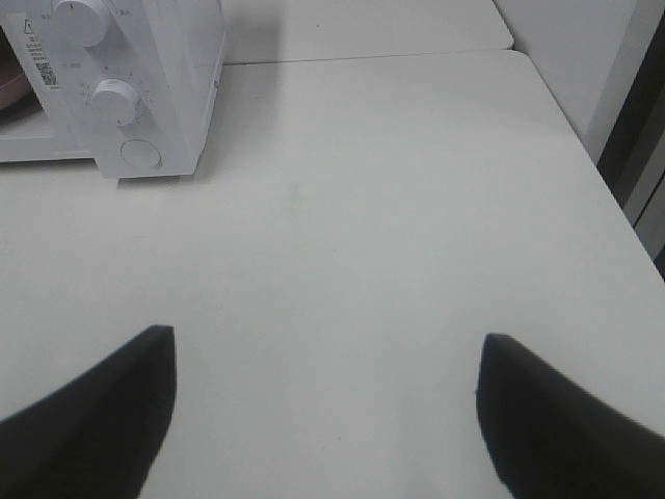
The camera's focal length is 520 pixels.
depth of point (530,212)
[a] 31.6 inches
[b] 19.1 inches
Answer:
b
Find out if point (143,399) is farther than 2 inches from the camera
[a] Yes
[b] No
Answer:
a
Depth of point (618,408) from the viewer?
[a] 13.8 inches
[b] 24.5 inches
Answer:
a
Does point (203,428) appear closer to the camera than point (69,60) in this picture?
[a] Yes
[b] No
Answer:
a
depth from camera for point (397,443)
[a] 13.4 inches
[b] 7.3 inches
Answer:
a
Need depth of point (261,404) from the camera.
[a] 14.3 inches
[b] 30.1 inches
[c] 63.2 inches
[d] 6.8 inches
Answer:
a
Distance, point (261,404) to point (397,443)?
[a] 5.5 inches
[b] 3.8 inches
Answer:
b
